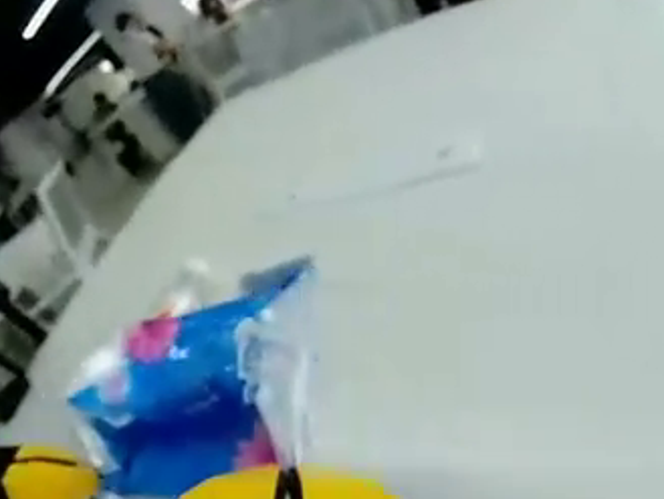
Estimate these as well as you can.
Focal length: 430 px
<question>Tell me how far into the scene the spot at pixel column 7, row 463 sits, measured from the camera. Answer in a sentence.</question>
<answer>The depth of the spot at pixel column 7, row 463 is 14.3cm.</answer>
<question>Quick one: the spot at pixel column 229, row 154 nearer the lens than the spot at pixel column 469, row 49?</question>
<answer>no</answer>
<question>Compared with the spot at pixel column 65, row 83, is the spot at pixel column 348, row 467 farther from the camera?</question>
<answer>no</answer>
